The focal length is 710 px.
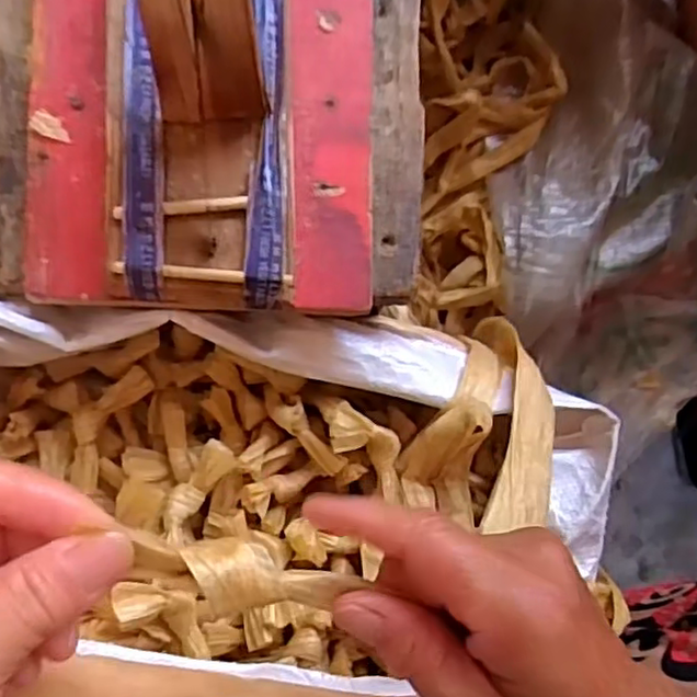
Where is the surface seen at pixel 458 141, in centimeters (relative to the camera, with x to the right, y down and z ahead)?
(10.7, -19.3, 71.7)

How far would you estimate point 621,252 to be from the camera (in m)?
0.736

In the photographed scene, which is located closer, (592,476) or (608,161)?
(592,476)

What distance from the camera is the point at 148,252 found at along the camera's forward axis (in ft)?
1.100

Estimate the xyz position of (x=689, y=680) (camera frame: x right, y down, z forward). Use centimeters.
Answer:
(20.3, 19.6, 39.1)

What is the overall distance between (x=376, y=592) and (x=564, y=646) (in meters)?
0.061

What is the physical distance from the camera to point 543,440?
0.378m

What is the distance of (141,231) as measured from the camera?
33.8 cm

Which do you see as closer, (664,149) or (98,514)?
(98,514)

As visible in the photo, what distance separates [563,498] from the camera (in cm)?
41.1

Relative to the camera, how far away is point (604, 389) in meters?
0.824

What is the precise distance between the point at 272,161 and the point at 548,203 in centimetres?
44.0

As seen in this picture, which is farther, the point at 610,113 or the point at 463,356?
the point at 610,113

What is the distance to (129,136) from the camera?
1.138ft

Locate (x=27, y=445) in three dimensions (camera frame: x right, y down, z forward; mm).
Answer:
(-178, 55, 394)

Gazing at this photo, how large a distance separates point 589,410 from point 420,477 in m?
0.109

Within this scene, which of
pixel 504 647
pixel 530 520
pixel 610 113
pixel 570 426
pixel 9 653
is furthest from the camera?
pixel 610 113

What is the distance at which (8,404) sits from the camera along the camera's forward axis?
0.391 metres

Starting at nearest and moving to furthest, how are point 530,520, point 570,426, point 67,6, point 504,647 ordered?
point 504,647 < point 530,520 < point 67,6 < point 570,426

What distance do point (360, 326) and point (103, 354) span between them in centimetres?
14.9

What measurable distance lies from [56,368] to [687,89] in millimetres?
627

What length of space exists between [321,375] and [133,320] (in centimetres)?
10.1

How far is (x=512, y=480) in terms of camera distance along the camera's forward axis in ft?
1.172
